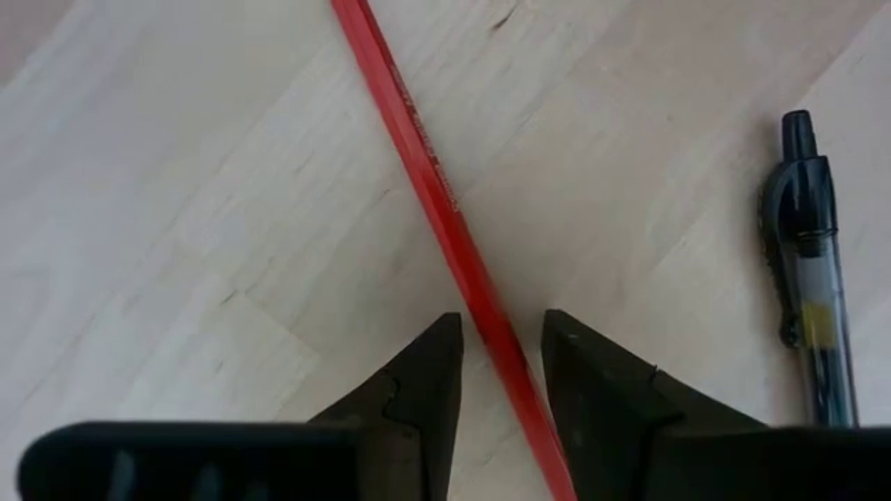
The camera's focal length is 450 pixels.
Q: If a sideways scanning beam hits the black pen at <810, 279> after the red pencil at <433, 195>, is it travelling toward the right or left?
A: right
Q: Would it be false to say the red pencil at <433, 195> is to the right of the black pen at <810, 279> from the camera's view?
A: yes
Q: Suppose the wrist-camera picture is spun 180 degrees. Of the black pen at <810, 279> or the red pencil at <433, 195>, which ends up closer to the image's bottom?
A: the red pencil
